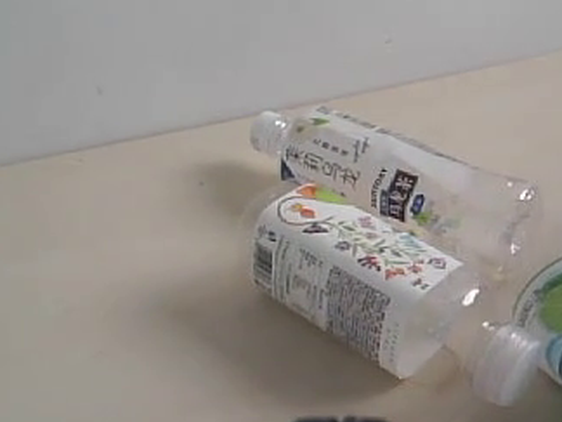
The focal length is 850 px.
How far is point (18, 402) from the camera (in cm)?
44.4
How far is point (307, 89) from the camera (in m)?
0.71
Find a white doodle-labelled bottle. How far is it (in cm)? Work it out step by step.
Position in the image: (372, 283)
Opposite edges: (259, 211), (526, 381)
Apparent size = √((526 - 259)² + (381 - 211)²) = 317 px
Physical size ≈ 17.3 cm
Depth = focal length · physical size / apparent size = 850 · 17.3 / 317 = 46.4 cm
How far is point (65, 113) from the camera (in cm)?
61.5
